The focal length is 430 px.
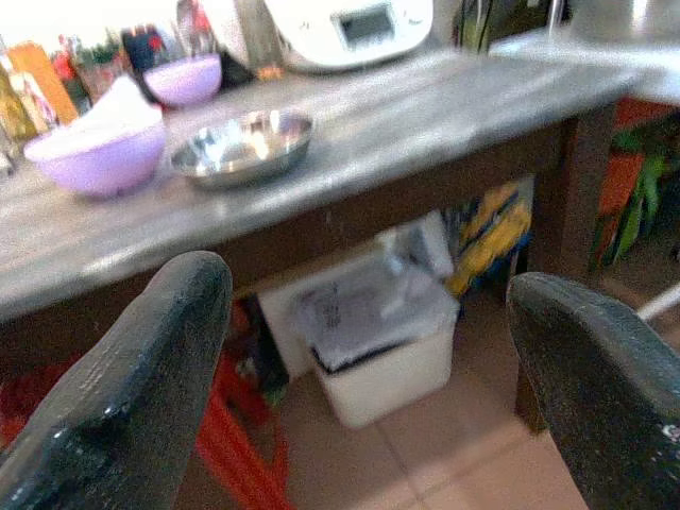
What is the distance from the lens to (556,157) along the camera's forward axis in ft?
1.772

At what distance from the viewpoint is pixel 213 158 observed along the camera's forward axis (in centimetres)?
48.0

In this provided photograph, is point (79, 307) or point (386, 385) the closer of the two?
point (79, 307)

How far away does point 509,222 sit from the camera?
898 mm

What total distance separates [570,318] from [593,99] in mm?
488

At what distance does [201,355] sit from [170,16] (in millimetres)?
947

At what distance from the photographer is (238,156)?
1.594 feet

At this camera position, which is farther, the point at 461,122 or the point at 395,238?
the point at 395,238

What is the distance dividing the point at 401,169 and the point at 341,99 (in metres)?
0.266

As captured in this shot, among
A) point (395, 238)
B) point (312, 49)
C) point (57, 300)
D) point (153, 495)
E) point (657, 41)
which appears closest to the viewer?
point (153, 495)

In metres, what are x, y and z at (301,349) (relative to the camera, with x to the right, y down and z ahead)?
(-0.110, 0.243, 1.098)

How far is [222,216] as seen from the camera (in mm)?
389

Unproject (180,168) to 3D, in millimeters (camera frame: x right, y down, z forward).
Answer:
(-163, -84, 429)

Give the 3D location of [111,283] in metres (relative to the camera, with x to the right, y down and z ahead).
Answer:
(-0.198, 0.025, 0.365)

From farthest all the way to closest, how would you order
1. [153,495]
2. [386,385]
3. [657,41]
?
1. [386,385]
2. [657,41]
3. [153,495]

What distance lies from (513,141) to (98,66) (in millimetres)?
685

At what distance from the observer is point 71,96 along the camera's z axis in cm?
73.7

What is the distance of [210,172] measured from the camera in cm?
39.7

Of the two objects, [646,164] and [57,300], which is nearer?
[57,300]

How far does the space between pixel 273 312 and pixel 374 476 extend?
414 millimetres

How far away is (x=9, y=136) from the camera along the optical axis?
2.504 ft

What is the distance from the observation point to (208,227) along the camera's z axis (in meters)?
0.376

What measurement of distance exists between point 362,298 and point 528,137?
1.755ft
